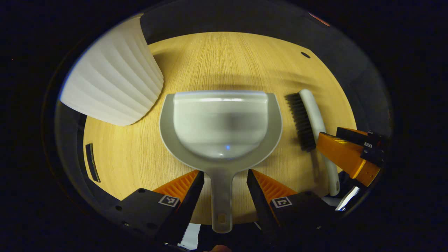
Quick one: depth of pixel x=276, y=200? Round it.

7 cm.

